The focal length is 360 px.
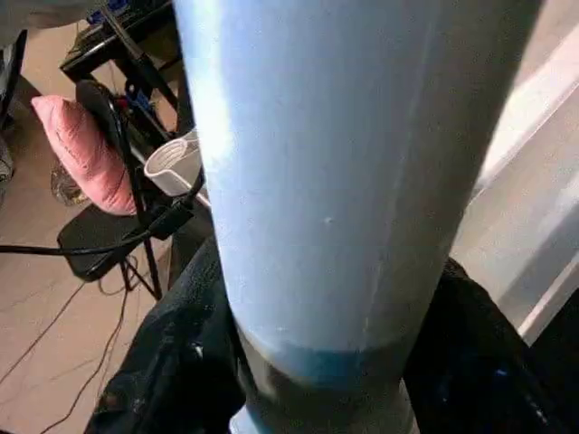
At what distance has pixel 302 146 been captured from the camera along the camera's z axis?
0.150ft

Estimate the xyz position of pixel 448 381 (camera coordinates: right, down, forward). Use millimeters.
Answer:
(30, 30, 67)

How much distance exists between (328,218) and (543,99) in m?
0.27

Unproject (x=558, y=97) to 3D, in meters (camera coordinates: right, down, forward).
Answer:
(0.182, -0.084, 0.240)

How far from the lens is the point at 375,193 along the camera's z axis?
0.05 m

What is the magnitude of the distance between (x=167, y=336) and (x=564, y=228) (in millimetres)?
199

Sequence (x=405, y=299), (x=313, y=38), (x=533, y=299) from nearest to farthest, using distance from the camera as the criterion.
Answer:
1. (x=313, y=38)
2. (x=405, y=299)
3. (x=533, y=299)

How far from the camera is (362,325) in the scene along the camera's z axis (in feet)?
0.20

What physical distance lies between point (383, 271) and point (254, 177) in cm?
2.4

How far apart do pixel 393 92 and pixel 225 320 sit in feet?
0.17

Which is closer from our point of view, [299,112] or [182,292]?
[299,112]

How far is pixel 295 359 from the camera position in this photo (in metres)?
0.07

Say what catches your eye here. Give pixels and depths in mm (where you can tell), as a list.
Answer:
- pink cushion [76,148]
- leg [344,171]: 46 mm
- black chair [109,240]

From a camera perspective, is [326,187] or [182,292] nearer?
[326,187]

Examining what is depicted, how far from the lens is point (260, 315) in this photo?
0.07 m

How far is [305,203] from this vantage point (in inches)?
1.97

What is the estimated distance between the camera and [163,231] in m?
0.34

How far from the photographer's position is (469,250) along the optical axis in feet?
0.64
